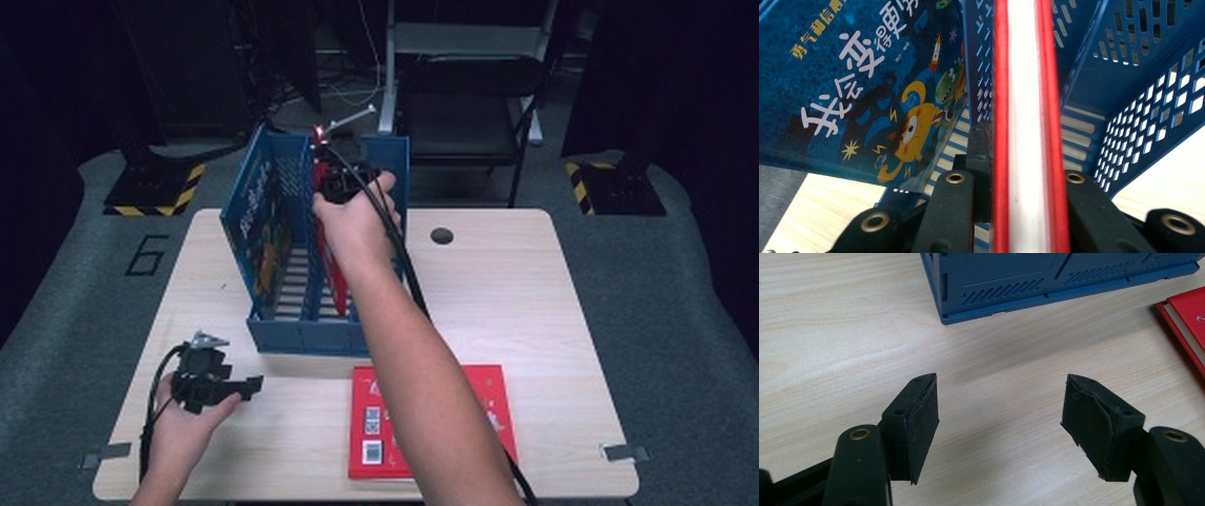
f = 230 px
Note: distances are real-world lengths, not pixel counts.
Between pixel <934, 42> and pixel <1148, 109>, the distance is 237 millimetres.
The camera depth at pixel <959, 49> is 316 millimetres.
From the camera's viewpoint, the farther of pixel <793, 74> and pixel <1192, 172> is pixel <1192, 172>.
Pixel <899, 34> and pixel <934, 42> differ in depth, and the closer of them is pixel <899, 34>.
In the depth comparison of pixel <948, 43> and pixel <1148, 109>, the closer one is pixel <1148, 109>.
